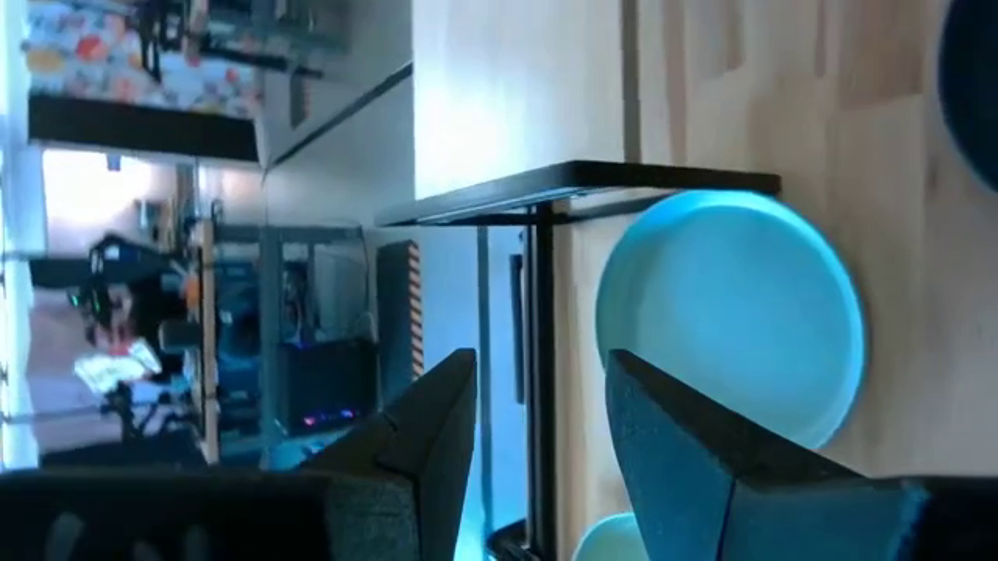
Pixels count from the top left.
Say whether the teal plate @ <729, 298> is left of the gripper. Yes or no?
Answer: No
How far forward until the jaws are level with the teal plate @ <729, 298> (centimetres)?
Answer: Close to 22.0 centimetres.
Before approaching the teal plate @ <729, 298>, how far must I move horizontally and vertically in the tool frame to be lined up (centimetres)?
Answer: Move 14.2 centimetres to the right and 6.9 centimetres down.
